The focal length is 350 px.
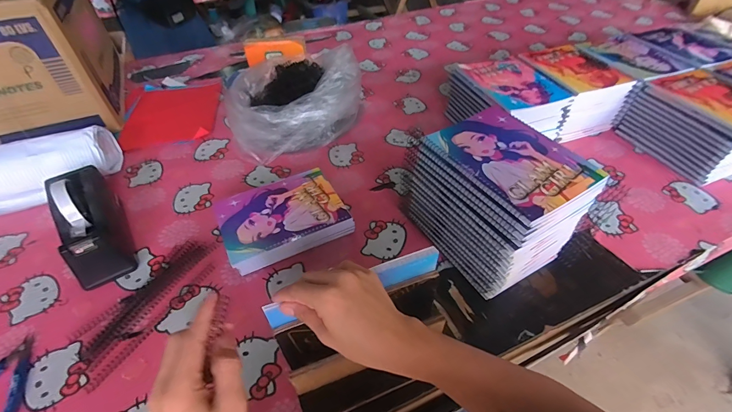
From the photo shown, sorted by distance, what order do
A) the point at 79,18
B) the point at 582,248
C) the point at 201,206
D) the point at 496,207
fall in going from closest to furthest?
the point at 496,207, the point at 582,248, the point at 201,206, the point at 79,18

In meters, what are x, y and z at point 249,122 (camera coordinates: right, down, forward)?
(-0.237, -0.170, 0.712)

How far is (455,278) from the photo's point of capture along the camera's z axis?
54.6cm

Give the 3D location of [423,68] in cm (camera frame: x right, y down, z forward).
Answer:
(17.6, -41.5, 105.8)

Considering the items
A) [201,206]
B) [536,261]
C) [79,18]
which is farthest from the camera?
[79,18]

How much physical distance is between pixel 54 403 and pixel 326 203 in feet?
1.44

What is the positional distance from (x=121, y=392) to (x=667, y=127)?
104.7 cm

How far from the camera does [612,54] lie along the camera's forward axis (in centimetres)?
83.0

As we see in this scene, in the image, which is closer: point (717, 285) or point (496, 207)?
point (496, 207)

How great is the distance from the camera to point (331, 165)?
74.5 cm

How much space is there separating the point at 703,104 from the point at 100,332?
1113mm

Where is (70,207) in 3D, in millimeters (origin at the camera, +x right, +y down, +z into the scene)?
(-456, 3, 538)

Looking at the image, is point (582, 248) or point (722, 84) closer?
point (582, 248)

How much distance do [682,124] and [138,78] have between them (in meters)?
1.39

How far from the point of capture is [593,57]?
0.81 m

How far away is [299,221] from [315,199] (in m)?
0.05

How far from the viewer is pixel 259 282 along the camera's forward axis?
1.810ft

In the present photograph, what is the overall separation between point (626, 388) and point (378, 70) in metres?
1.43

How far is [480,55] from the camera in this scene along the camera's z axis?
110.4cm

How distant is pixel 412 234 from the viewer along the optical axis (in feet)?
2.00

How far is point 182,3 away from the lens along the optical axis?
5.601ft

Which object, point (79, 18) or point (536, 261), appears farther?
point (79, 18)

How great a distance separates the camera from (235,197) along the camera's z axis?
618mm
